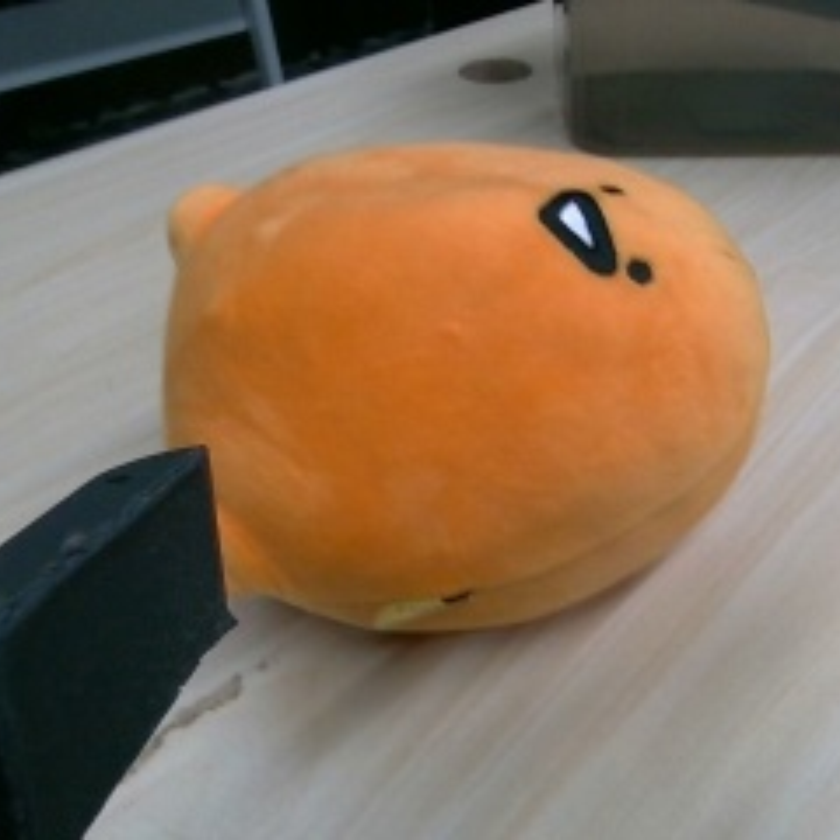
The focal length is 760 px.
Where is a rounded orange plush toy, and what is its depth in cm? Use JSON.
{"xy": [470, 344], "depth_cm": 14.5}
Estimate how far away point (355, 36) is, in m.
2.575
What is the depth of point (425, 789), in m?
0.171
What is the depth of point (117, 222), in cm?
35.9
